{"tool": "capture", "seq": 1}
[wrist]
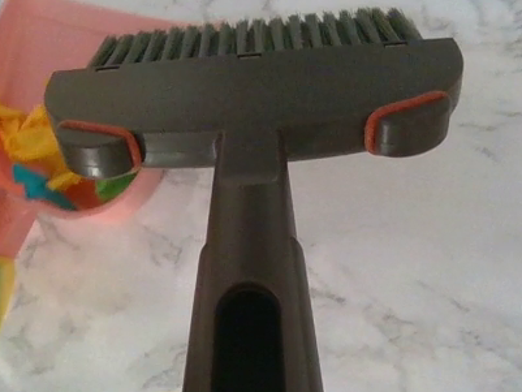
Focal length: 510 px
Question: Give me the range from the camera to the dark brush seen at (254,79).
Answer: Approximately 6.3 in

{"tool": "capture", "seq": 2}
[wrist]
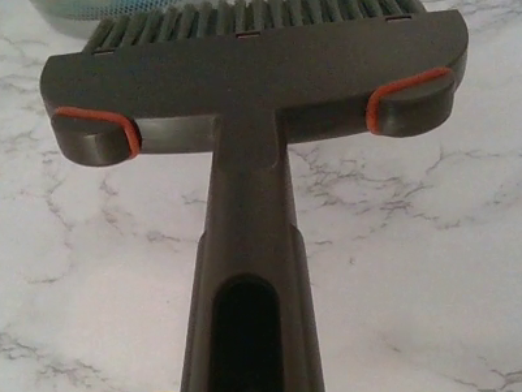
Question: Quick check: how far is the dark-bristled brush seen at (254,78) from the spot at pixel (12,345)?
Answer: Approximately 7.8 in

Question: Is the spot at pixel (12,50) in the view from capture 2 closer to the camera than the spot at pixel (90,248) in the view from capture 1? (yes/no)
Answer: No

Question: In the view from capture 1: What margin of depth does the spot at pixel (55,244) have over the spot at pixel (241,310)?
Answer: Approximately 7.7 in

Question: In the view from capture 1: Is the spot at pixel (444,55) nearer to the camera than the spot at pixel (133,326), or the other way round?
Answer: The spot at pixel (444,55)

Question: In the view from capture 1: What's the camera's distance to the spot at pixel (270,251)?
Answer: Approximately 4.1 in

